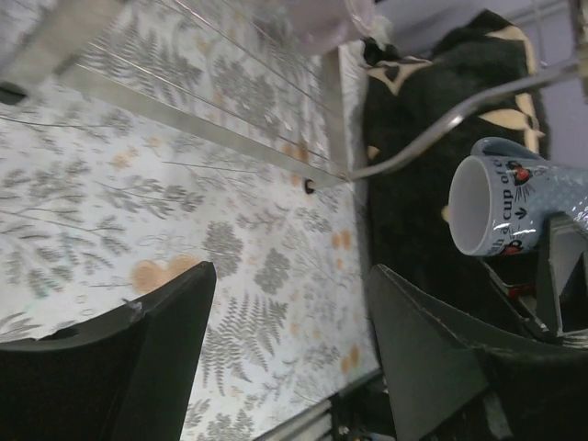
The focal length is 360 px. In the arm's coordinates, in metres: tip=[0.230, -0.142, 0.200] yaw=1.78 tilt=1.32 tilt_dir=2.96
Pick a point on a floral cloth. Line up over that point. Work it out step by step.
Floral cloth: at (117, 201)
Where the gripper would land: (69, 286)
Error right in the image ≈ 0.027 m
Error up in the image ≈ 0.071 m
Image right, in the arm's axes = (cos(yaw), sin(yaw)) = (cos(1.78), sin(1.78)) = (-0.208, 0.978)
Image up, in the arm's axes = (-sin(yaw), cos(yaw)) = (-0.978, -0.208)
Move = error right * image right + error up * image up = 0.027 * (-0.208, 0.978) + 0.071 * (-0.978, -0.208) = (-0.075, 0.012) m
New position = tip + move = (0.230, -0.142) + (-0.075, 0.012) = (0.155, -0.130) m
Distance to move = sqrt((-0.075)^2 + 0.012^2) = 0.076 m
Already lined up (within 0.02 m)? 0.076 >= 0.02, so no
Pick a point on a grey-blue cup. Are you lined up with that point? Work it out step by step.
Grey-blue cup: at (505, 190)
Where the gripper would land: (69, 286)
Error right in the image ≈ 0.120 m
Error up in the image ≈ 0.054 m
Image right, in the arm's axes = (cos(yaw), sin(yaw)) = (cos(1.78), sin(1.78)) = (-0.208, 0.978)
Image up, in the arm's axes = (-sin(yaw), cos(yaw)) = (-0.978, -0.208)
Move = error right * image right + error up * image up = 0.120 * (-0.208, 0.978) + 0.054 * (-0.978, -0.208) = (-0.078, 0.106) m
New position = tip + move = (0.230, -0.142) + (-0.078, 0.106) = (0.152, -0.036) m
Distance to move = sqrt((-0.078)^2 + 0.106^2) = 0.132 m
Lined up (within 0.02 m)? 0.132 >= 0.02, so no
